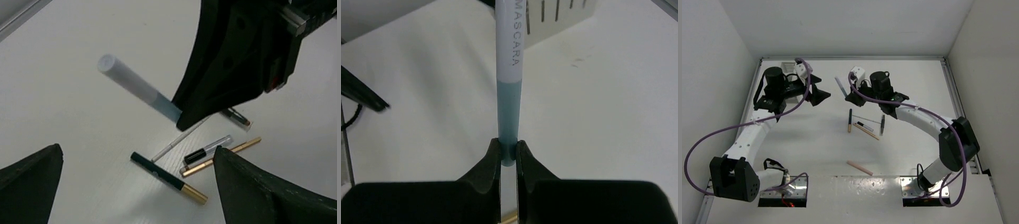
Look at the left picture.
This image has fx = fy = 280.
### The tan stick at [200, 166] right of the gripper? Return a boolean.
true

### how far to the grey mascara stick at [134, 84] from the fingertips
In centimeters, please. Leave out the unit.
5.7

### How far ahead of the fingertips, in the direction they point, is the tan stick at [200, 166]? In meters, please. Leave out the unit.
0.141

